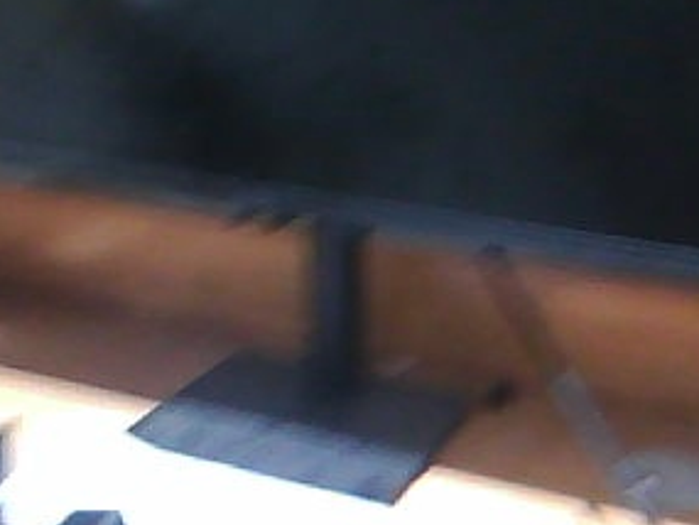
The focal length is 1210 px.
Depth reading at the spot at pixel (165, 268)? No need to be exact. Say it as you would aloud.
Eight hundred ninety-three millimetres.
The spot at pixel (229, 256) is how far from the camera? No need to be exact. Say it as you would aloud.
Eight hundred sixty-six millimetres.
Report the point-to-point distance between the spot at pixel (506, 190) and the spot at pixel (165, 268). No need to be exact. Say it as you would aloud.
Three hundred seventy-seven millimetres.
